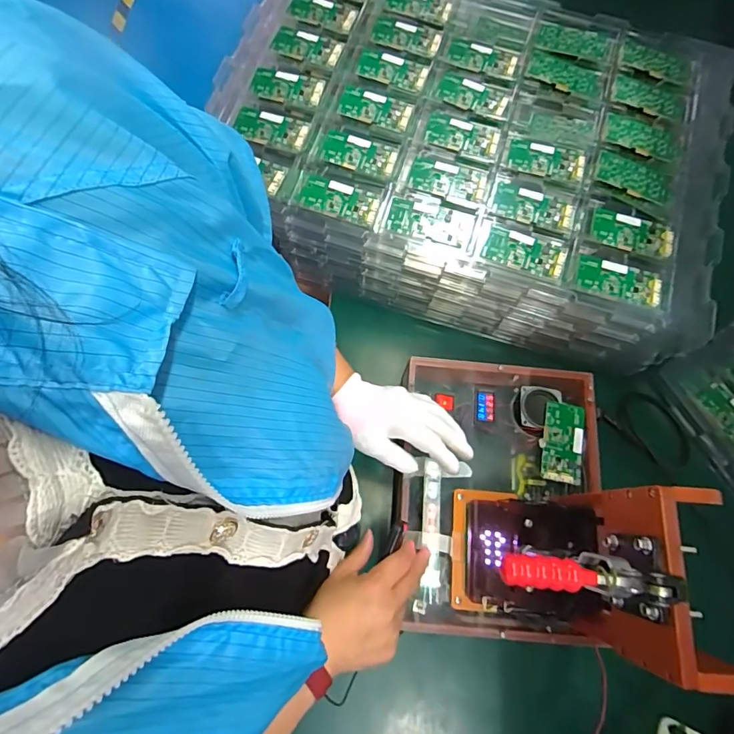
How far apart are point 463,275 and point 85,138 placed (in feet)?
1.38

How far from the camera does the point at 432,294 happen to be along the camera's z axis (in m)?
0.59

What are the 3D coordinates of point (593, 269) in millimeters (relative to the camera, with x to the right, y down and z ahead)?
(264, -113, 523)

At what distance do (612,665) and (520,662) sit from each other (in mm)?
113

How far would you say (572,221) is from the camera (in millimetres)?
540

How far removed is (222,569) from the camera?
227mm

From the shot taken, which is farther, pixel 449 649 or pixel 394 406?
pixel 449 649

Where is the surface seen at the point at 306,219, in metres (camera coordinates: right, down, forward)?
(-0.073, -0.179, 0.544)

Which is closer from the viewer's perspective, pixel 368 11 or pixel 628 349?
pixel 628 349

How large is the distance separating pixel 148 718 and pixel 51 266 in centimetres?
18.7

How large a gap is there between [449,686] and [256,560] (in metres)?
0.47

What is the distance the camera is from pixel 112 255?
0.18m

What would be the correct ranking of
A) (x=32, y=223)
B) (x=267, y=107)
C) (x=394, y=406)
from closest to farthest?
1. (x=32, y=223)
2. (x=394, y=406)
3. (x=267, y=107)

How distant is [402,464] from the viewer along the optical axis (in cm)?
46.2

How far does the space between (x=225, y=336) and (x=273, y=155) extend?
16.52 inches

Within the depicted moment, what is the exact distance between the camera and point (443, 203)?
1.794ft

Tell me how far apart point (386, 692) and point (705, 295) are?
613mm

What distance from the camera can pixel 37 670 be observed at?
0.16 m

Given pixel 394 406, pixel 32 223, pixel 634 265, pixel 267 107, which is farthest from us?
pixel 267 107

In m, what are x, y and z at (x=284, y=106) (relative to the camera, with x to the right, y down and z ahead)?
(-0.107, -0.338, 0.584)

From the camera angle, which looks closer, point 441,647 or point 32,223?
point 32,223

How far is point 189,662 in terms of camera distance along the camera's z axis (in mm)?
205

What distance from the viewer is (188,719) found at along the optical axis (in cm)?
20.4
